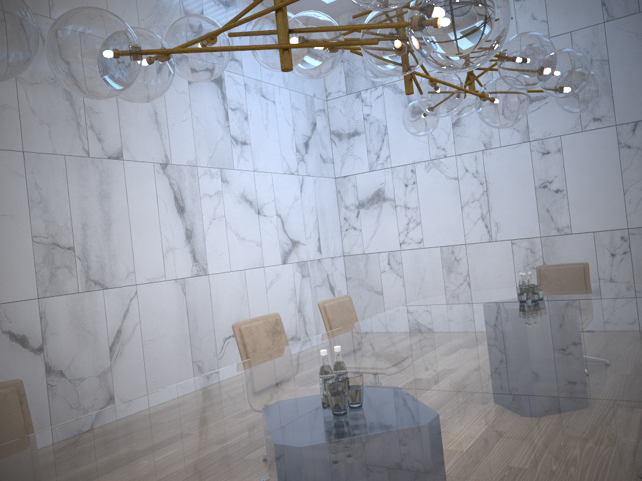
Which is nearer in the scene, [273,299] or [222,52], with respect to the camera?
[222,52]

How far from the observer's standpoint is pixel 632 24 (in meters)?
6.53

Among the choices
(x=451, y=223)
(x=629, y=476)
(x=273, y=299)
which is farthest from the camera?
(x=451, y=223)

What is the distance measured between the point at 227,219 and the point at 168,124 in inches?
51.5

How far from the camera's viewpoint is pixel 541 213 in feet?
23.6

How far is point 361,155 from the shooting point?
8.60 meters

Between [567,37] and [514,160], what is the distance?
1.61 m

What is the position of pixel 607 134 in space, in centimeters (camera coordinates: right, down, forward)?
(347, -128, 673)

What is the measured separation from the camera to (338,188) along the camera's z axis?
8848 millimetres

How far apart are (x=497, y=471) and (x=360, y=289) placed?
738 centimetres

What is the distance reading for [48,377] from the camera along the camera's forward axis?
470 cm

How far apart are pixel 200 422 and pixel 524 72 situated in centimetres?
218

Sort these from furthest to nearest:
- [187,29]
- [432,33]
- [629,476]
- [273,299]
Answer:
[273,299] → [187,29] → [432,33] → [629,476]

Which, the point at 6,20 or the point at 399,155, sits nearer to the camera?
the point at 6,20

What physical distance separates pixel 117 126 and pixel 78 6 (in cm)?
115

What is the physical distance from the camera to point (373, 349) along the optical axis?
3.03m

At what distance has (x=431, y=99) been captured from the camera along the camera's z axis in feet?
10.7

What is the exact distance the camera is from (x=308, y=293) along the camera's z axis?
7.95 m

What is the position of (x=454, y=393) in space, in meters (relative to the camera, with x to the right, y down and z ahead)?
(0.49, 0.56, 2.04)

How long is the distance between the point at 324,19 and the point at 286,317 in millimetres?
5556

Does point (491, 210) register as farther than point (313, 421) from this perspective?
Yes

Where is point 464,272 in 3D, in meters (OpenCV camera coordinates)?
(2.02, 0.44, 7.79)

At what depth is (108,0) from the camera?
5579mm
